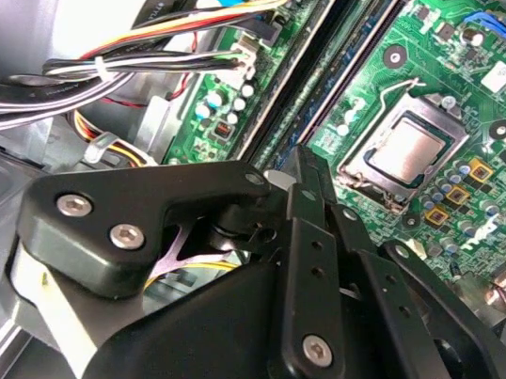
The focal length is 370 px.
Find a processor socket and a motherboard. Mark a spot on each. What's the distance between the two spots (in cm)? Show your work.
Processor socket: at (404, 147), depth ≈ 20.8 cm
Motherboard: at (438, 98), depth ≈ 19.6 cm
Gap across the image ≈ 2.8 cm
Depth gap = 20.8 - 19.6 = 1.2 cm
Total distance = √(gap across the image² + depth gap²) = √(2.8² + 1.2²) = 3.0 cm
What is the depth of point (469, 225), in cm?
23.5
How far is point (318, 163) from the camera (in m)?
0.163
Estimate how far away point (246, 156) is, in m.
0.218
